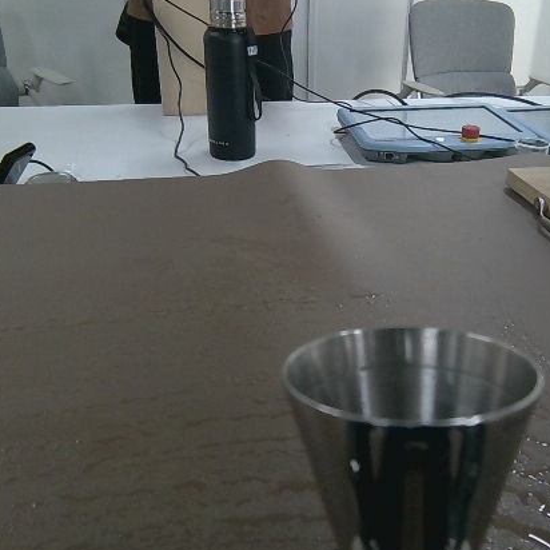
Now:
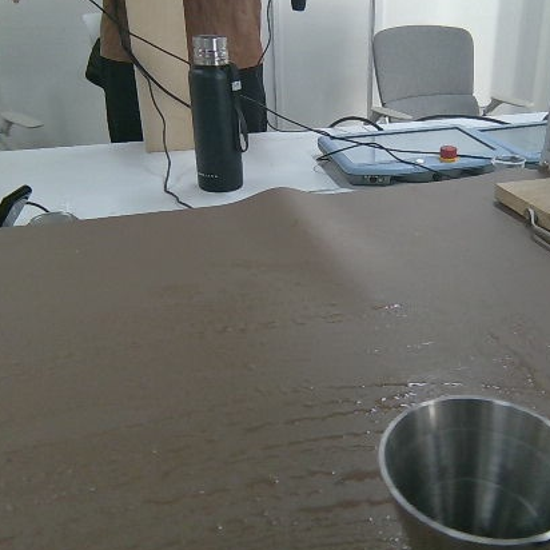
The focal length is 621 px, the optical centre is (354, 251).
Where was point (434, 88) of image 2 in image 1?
[470, 65]
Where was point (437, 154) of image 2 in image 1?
[458, 133]
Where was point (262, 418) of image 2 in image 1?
[206, 411]
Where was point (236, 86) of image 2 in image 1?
[252, 50]
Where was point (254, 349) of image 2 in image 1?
[214, 333]
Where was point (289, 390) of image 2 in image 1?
[242, 382]
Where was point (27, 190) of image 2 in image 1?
[31, 147]
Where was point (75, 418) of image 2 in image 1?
[9, 396]
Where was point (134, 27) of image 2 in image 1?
out of view
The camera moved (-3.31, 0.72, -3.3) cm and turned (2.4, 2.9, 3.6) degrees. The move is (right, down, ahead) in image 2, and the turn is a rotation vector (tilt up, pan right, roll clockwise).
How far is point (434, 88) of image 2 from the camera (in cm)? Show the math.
Same point in image 1: (470, 65)
Lens distortion: small
With the camera's turn undone = (470, 65) rotated by (-2.4, -2.9, -3.6) degrees = (426, 89)
Shift in x = 426 − 434 = -8 px, too small to triangulate
Depth ≈ 236.4 cm
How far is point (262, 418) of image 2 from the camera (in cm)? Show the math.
Same point in image 1: (206, 411)
Lens distortion: small
With the camera's turn undone = (206, 411) rotated by (-2.4, -2.9, -3.6) degrees = (182, 452)
Shift in x = 182 − 262 = -80 px
Pixels from centre = 182 − 354 = -172 px
Depth = (focal length × move right − pixels from centre × move ahead) / shift = (621 × (-3.31) − (-172) × (-3.3)) / (-80) = (-2055.51 − 567.6) / (-80) = -2623.11 / (-80) = 32.8 cm
